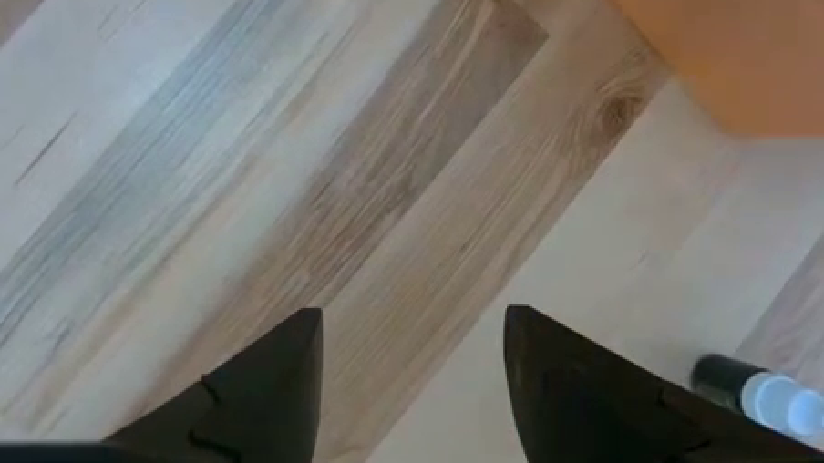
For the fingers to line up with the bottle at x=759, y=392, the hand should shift 117 millimeters to the right.
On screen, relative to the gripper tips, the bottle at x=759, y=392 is lower.
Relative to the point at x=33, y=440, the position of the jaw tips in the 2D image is higher.
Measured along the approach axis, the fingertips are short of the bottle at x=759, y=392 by 64 millimeters.
